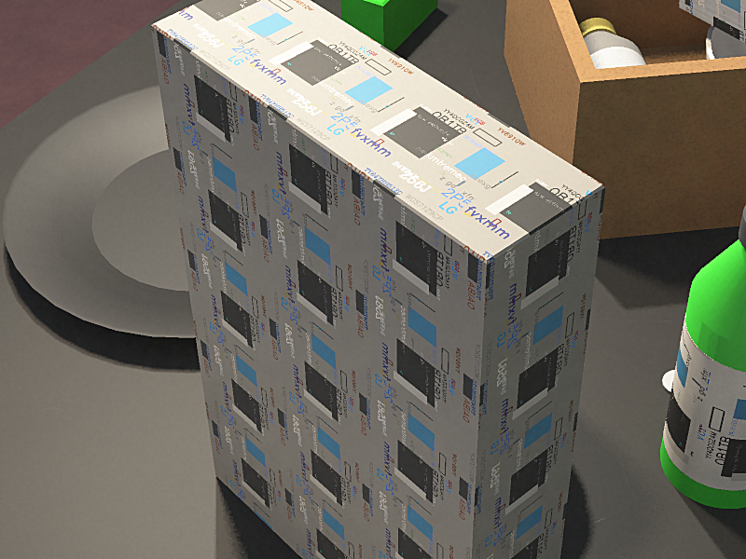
The distance from the camera to the surface at [610, 19] comes out to 101.2 cm.
Depth-wise, of the surface at [197, 503] and the surface at [273, 61], the nearer is the surface at [273, 61].
The distance between the lens and the surface at [341, 1] is 101.5 cm.
